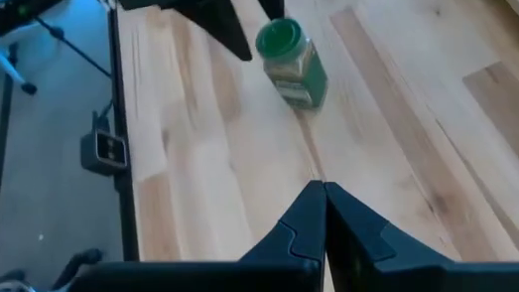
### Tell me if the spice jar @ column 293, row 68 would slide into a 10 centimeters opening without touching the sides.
yes

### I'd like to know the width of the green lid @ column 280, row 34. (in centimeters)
roughly 4 centimeters

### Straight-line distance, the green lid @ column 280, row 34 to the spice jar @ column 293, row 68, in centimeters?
roughly 3 centimeters

